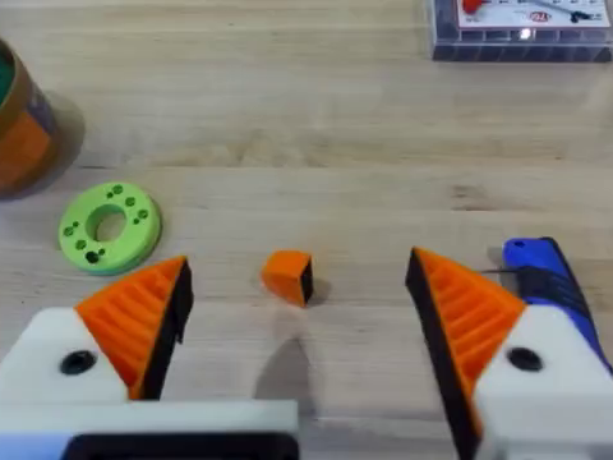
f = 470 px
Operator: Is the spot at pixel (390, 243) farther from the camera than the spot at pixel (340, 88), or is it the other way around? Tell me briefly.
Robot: The spot at pixel (340, 88).
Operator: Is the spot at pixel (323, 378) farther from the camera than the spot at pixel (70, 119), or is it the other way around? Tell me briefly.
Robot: The spot at pixel (70, 119).
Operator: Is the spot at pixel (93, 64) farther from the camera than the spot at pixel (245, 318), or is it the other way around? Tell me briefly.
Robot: The spot at pixel (93, 64).
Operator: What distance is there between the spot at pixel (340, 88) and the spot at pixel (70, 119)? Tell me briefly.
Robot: Around 0.291 m.
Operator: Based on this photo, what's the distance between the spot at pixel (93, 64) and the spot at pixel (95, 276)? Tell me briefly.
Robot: I get 0.256 m.
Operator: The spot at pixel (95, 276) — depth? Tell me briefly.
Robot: Around 0.424 m.
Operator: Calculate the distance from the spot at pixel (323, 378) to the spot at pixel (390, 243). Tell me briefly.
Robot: Approximately 0.133 m.
